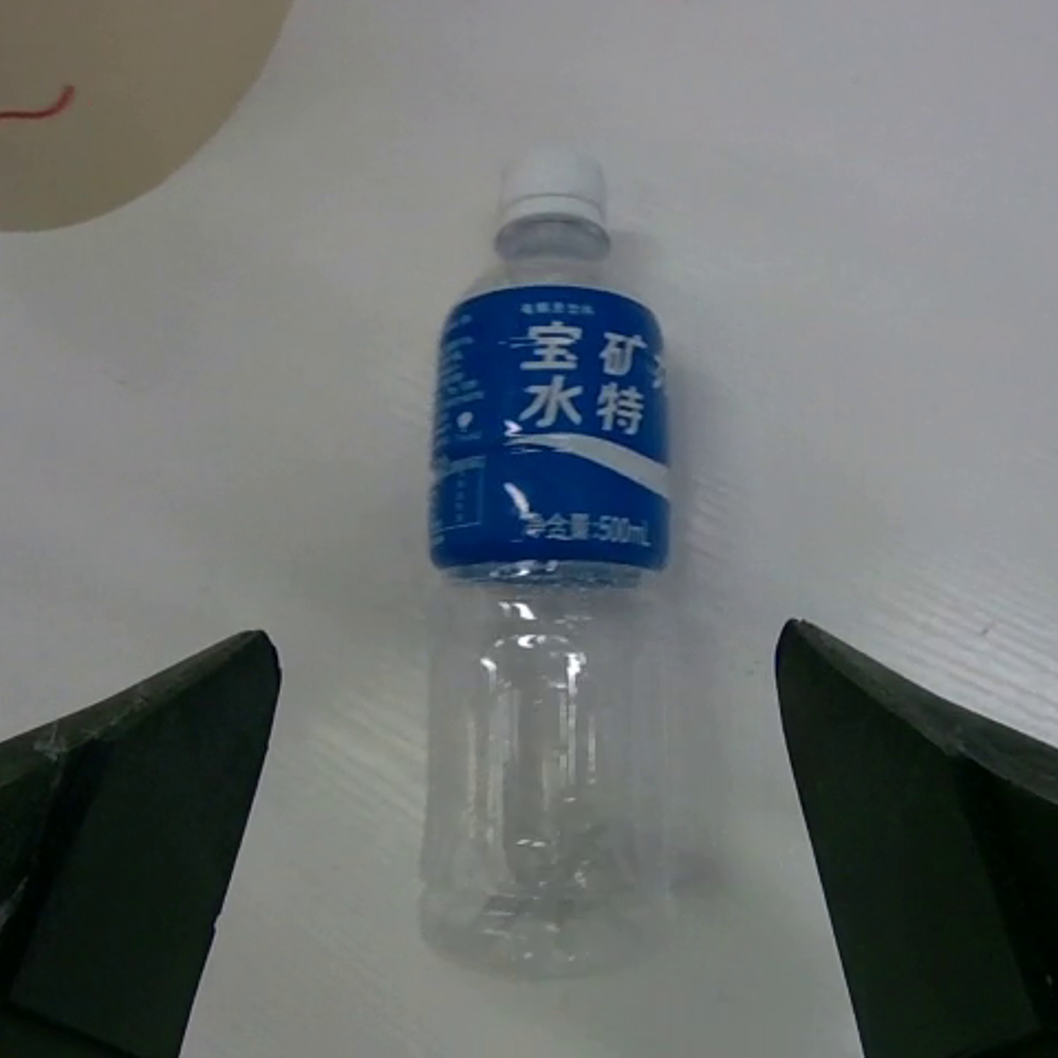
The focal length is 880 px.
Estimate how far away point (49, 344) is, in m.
0.31
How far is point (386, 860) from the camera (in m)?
0.26
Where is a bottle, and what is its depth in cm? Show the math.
Position in the image: (543, 871)
Opposite edges: (543, 975), (550, 153)
Span in the image = √((550 − 543)² + (975 − 153)²) = 822 px
Physical span ≈ 23.1 cm
Depth = focal length × physical span ÷ span in the image = 880 × 23.1 ÷ 822 = 24.7 cm
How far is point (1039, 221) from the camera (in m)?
0.25
